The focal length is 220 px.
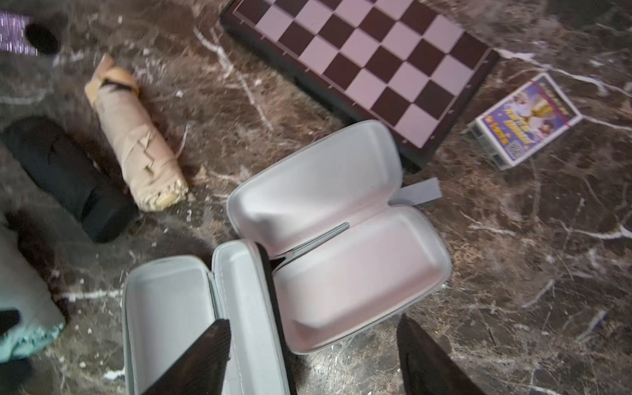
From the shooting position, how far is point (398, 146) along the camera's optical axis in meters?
0.236

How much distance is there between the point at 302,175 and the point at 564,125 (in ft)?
0.928

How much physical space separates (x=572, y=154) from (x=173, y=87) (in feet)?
1.577

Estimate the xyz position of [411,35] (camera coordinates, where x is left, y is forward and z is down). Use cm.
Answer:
(-10.5, 25.3, -16.7)

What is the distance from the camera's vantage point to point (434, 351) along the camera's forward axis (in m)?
0.073

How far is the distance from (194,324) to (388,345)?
0.209 m

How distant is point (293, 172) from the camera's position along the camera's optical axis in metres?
0.223

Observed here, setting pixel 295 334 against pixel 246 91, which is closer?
pixel 295 334

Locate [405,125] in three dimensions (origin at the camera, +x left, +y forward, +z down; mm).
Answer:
(-95, 239, -70)

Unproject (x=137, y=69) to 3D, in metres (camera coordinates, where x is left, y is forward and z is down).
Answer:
(0.238, 0.295, -0.159)

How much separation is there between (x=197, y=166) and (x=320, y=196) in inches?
6.27

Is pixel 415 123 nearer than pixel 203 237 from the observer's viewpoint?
Yes

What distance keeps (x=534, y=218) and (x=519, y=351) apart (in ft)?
0.427

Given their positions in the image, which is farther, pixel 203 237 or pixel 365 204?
pixel 203 237

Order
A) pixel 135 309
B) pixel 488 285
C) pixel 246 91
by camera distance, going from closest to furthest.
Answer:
pixel 135 309, pixel 488 285, pixel 246 91

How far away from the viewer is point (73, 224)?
269mm

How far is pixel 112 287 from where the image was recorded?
25.8cm

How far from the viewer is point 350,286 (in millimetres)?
244

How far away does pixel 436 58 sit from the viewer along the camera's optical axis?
0.249m

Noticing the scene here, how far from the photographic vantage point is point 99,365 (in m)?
0.247

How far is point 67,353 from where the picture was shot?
0.820 feet

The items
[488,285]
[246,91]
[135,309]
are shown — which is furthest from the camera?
[246,91]

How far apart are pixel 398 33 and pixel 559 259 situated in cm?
28.6
